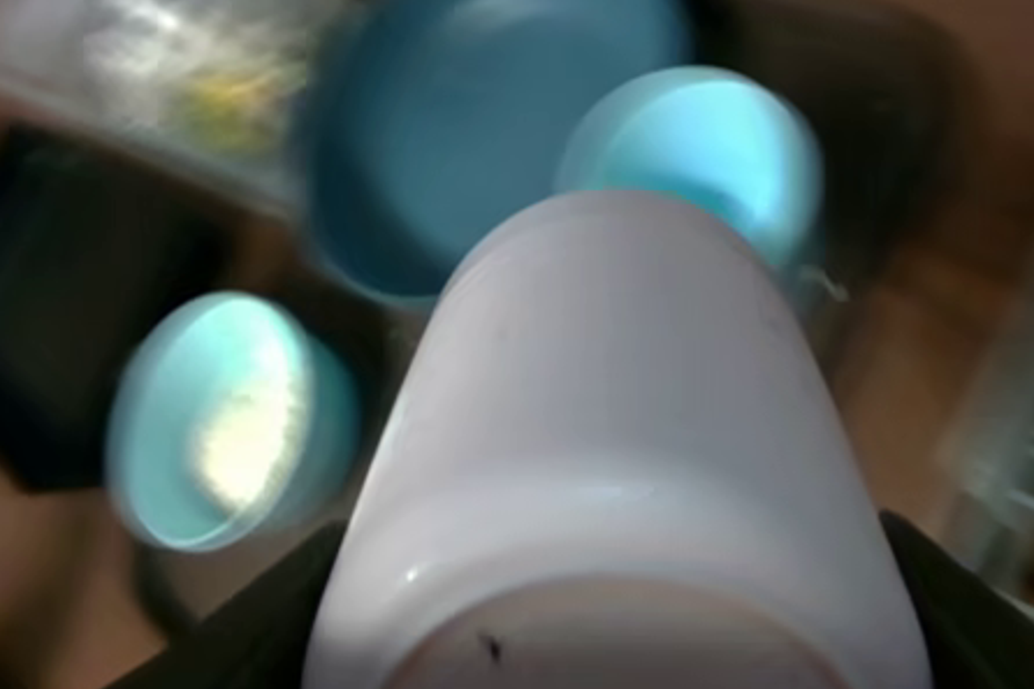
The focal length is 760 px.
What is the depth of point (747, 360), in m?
0.081
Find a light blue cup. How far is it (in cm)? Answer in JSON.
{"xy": [193, 365], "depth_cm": 39.2}
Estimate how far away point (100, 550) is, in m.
0.424
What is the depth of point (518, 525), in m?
0.063
